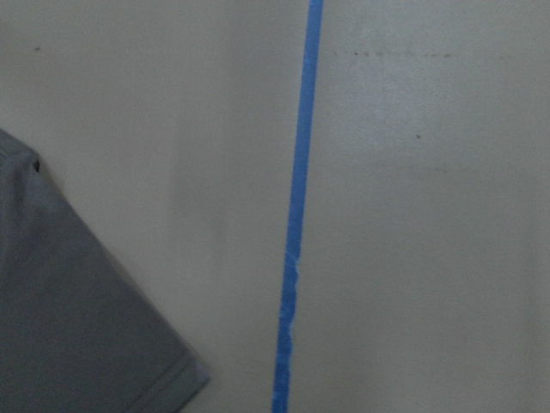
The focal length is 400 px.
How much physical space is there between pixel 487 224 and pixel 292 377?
15.7cm

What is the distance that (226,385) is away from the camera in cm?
25.5

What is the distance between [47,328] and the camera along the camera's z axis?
27.4 centimetres

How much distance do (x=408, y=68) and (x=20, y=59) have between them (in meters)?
0.30

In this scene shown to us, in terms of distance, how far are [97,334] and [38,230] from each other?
8.7 centimetres

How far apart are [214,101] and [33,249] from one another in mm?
168

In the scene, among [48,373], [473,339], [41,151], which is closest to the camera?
[473,339]

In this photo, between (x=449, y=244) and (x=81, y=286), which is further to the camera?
(x=81, y=286)

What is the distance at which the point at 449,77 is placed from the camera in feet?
0.89

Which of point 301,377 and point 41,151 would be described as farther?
point 41,151

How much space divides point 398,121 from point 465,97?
0.05 m

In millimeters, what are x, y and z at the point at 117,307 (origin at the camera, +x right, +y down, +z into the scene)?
(-108, 70, 271)

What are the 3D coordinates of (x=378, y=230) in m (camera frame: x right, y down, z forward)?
(0.067, 0.016, 0.259)

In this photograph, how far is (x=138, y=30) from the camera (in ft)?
1.00

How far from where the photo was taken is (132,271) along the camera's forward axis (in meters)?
0.28

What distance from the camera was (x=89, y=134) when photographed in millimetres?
296

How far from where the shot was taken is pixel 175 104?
0.29m

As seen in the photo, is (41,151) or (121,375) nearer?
(121,375)

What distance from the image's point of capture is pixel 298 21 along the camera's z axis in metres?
0.29

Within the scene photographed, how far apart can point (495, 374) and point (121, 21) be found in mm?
359

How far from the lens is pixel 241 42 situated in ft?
0.96

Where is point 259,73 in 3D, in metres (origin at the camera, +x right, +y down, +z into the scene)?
(-0.012, -0.095, 0.288)

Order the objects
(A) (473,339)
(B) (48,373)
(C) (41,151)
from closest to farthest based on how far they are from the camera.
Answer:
(A) (473,339) < (B) (48,373) < (C) (41,151)
